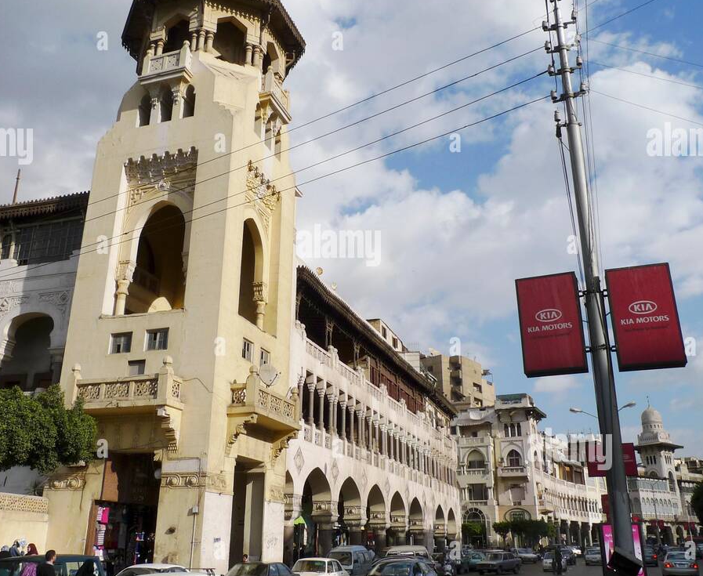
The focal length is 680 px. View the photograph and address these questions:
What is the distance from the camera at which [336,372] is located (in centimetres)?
3556

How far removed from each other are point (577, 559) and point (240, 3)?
193 feet

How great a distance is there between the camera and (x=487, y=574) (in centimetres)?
4257

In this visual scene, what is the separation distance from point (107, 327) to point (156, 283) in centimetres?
582

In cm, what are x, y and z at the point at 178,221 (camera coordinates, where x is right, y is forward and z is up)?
(-770, 2985, 296)

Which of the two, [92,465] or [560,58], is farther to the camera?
[92,465]

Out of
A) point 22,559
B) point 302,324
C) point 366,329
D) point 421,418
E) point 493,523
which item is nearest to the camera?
point 22,559

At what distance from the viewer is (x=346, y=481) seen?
121 ft

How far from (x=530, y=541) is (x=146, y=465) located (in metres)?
65.4

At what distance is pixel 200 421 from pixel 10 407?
19.2ft

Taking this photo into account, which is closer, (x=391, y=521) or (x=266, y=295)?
(x=266, y=295)

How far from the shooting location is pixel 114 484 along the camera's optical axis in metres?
23.7

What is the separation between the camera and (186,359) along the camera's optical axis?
23585 mm

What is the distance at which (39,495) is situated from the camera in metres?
23.9

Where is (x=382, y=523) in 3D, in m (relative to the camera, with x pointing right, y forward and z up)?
(1.83, 40.85, -14.15)

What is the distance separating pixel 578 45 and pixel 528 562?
2264 inches

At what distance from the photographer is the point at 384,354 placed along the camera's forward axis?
44400 millimetres

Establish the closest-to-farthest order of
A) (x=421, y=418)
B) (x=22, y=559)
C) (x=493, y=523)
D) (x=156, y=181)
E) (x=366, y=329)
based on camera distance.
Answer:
(x=22, y=559) → (x=156, y=181) → (x=366, y=329) → (x=421, y=418) → (x=493, y=523)

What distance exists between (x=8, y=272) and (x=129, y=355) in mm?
8894

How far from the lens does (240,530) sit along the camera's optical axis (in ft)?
87.4

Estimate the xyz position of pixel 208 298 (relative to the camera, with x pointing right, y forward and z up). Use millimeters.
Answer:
(-5161, 24205, -393)

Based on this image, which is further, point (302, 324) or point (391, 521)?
point (391, 521)

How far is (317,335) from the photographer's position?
36.5 meters
